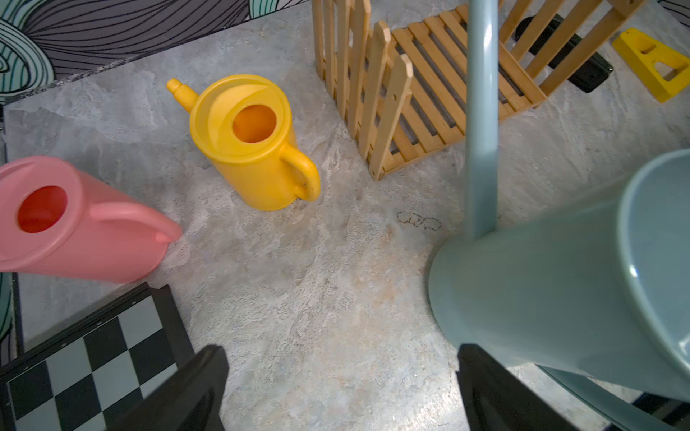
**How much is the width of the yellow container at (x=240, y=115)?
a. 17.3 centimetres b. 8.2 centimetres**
b. 8.2 centimetres

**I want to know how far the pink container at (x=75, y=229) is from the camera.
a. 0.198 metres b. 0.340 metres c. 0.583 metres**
a. 0.198 metres

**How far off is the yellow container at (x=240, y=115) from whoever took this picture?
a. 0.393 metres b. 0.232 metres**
b. 0.232 metres

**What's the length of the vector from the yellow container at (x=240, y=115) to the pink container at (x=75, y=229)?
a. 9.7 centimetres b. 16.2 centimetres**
b. 16.2 centimetres

